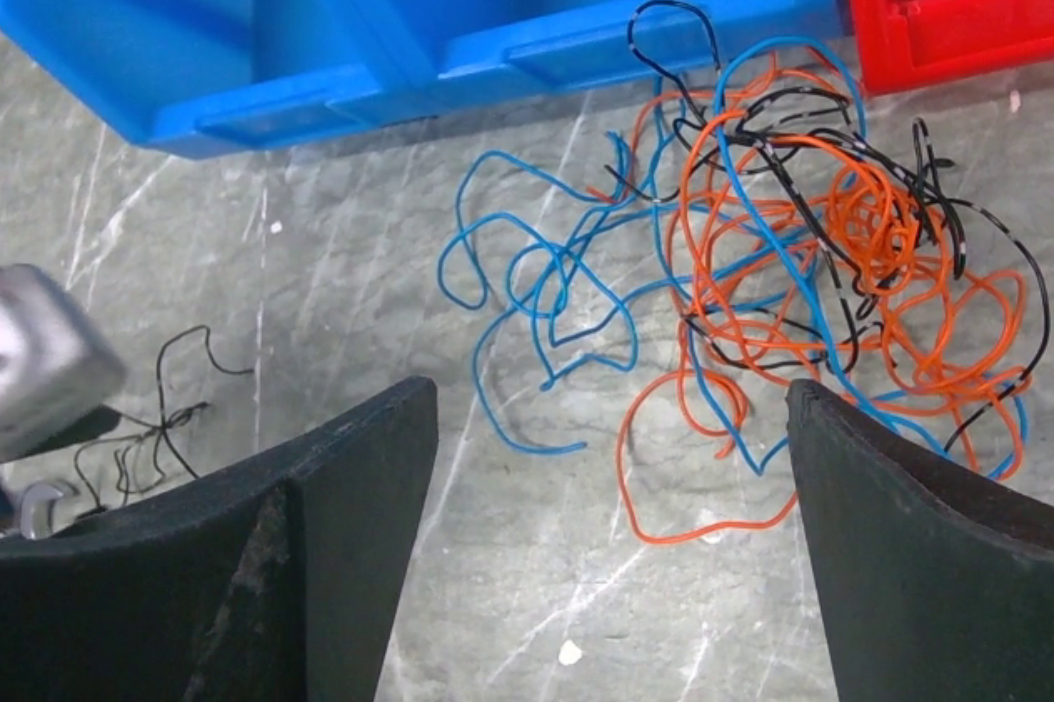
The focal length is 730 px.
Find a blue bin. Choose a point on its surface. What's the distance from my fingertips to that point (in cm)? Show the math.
Where the fingertips would meet: pixel (607, 391), depth ~ 14.9 cm
Blue bin: pixel (281, 24), depth ~ 36.3 cm
Forward = object depth - fingertip depth = 36.3 - 14.9 = 21.4 cm
Right of the fingertips ~ -17.3 cm
Down from the fingertips ~ -15.8 cm
Distance = sqrt(forward**2 + right**2 + down**2) = sqrt(21.4**2 + (-17.3)**2 + (-15.8)**2) = 31.7 cm
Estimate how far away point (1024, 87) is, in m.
0.244
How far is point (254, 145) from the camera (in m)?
0.330
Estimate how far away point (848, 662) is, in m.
0.105
